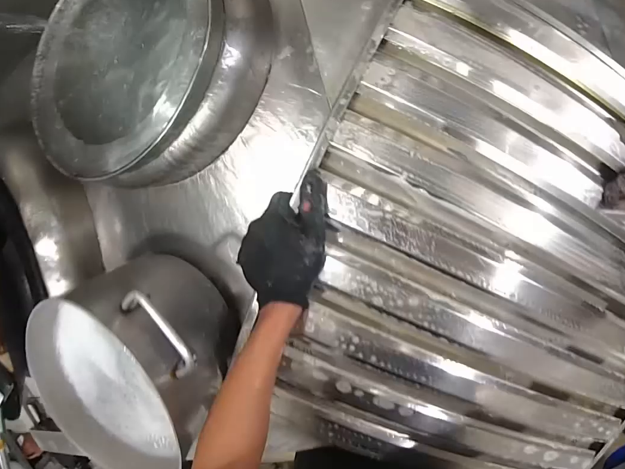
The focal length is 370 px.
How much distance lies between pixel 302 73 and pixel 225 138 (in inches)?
5.29

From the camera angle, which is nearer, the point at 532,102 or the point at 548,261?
the point at 532,102

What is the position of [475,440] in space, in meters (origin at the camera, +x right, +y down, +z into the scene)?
(0.229, 0.312, 0.447)

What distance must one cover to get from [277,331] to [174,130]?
25.1cm

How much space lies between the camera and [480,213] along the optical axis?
1.269 feet

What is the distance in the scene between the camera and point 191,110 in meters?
0.389

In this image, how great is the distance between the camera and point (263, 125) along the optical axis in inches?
19.23

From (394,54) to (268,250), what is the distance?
265 millimetres

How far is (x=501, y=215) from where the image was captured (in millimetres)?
385

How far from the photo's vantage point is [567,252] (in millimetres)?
374

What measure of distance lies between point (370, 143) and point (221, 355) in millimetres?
350

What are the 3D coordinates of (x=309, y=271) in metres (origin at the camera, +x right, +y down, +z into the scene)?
(-0.003, 0.040, 0.404)

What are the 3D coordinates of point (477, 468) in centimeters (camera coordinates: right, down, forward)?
(24.2, 37.6, 45.2)

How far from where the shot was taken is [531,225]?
0.380 m

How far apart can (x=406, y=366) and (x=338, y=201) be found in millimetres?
222

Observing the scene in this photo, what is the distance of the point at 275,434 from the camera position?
534 millimetres

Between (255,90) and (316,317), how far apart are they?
1.001ft

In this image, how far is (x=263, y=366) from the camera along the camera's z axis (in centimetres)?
37.3

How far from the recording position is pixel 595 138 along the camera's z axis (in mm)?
331
